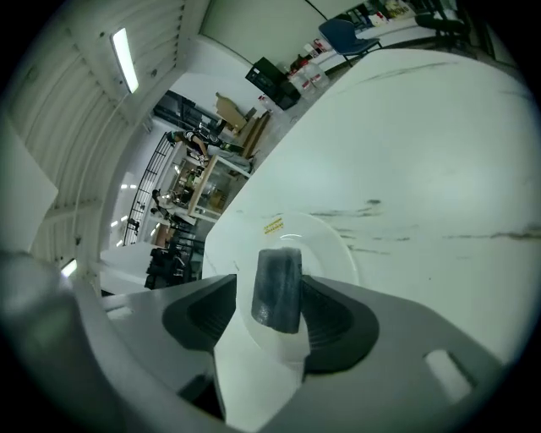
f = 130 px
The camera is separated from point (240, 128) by thirteen feet.
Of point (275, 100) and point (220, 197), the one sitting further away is point (220, 197).
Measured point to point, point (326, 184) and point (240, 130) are sixteen feet apart.
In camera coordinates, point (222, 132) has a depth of fourteen feet.
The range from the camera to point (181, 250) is ten feet.
